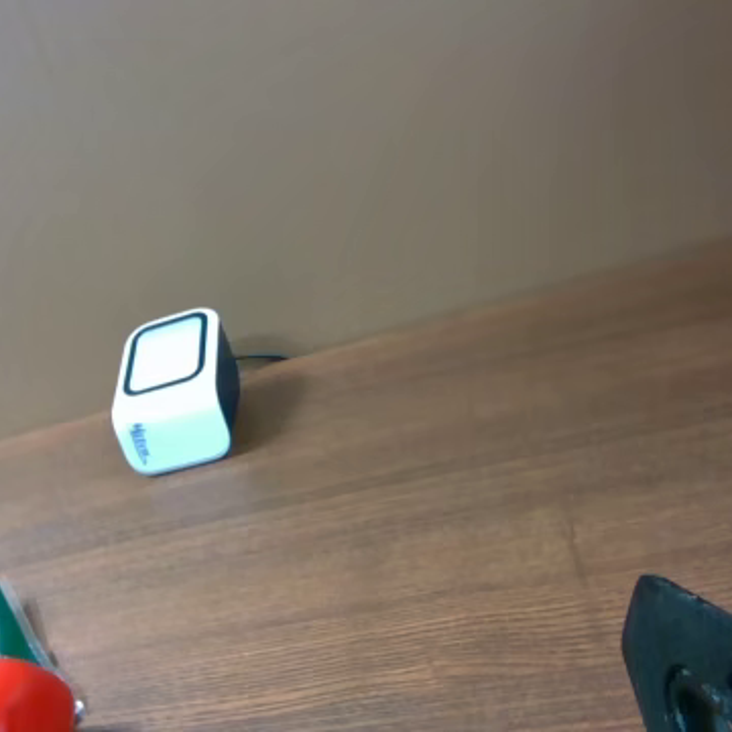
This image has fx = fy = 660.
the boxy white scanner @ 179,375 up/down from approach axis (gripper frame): Down by 0.153 m
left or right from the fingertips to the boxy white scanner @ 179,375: Left
